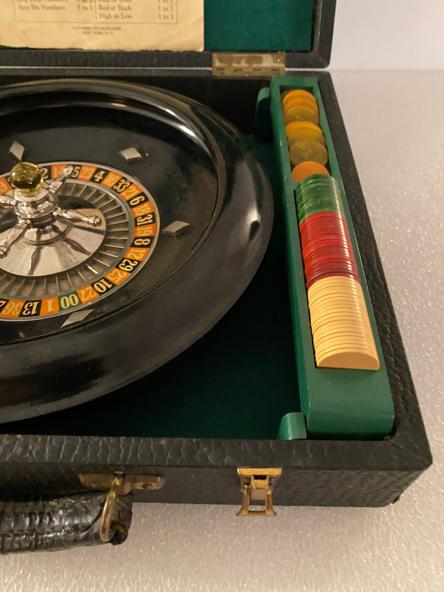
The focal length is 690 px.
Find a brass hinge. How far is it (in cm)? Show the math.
Pixel: (248, 64)
Edges: (212, 64), (285, 64)
Apparent size = 285 - 212 = 73 px
Real size: about 6.7 cm
Depth = focal length * real size / apparent size = 690 * 6.7 / 73 = 63.3 cm
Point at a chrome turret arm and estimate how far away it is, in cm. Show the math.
Pixel: (76, 216)
Edges: (53, 211), (101, 222)
Apparent size = sqrt((101 - 53)^2 + (222 - 211)^2) = 49 px
Real size: about 3.7 cm
Depth = focal length * real size / apparent size = 690 * 3.7 / 49 = 52.1 cm
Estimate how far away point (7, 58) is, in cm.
63.8
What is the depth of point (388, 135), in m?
0.750
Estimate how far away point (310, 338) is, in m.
0.422
